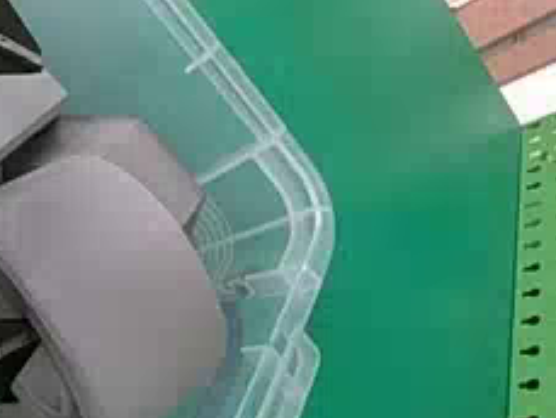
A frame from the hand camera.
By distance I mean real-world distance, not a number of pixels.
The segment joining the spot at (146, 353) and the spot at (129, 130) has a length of 11.5 cm.
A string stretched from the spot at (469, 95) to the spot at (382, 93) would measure 31.1 cm.
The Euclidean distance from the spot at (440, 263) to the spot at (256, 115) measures 46.2 cm.
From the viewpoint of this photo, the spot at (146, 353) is 15.2 cm away.
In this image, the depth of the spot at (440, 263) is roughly 63.6 cm.
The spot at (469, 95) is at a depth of 90.5 cm.
